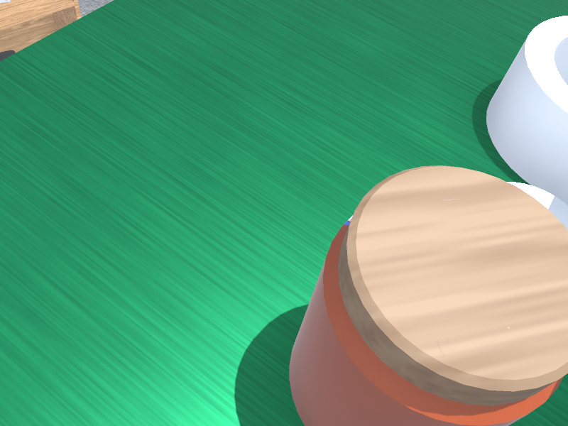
Question: I'd like the distance from the camera to the jar at x=436, y=307. (in centimeters) A rough figure will do.
Answer: 13

Question: In three-dimensional space, how far apart are the jar at x=436, y=307 and the point at x=331, y=265? (in centimeters) A rough figure will do.
Answer: 4

Question: Find out if the point at x=527, y=266 is farther than 7 centimeters from the camera
True or false?
Answer: true

Question: is the point at x=560, y=99 further away than 40 centimeters from cam
True or false?
Answer: false

Question: How far is the point at x=331, y=265 from me, looking through this camera? (in centimeters) A rough figure will do.
Answer: 16

Question: Report the depth value at the point at x=396, y=179. (in centimeters) A rough figure will do.
Answer: 16

Question: Would you say the point at x=527, y=420 sits under 40 centimeters away from the camera? True or false?
Answer: true

Question: camera-to-point at x=104, y=156 minus camera-to-point at x=310, y=325? (in centimeters) A rough figure will do.
Answer: 10

